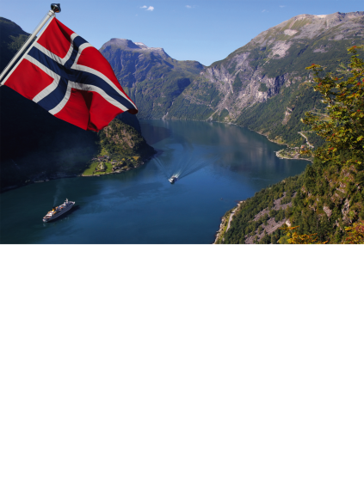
Looking through the camera, the red flag fabric located at 70,80 is about 11.2 feet away.
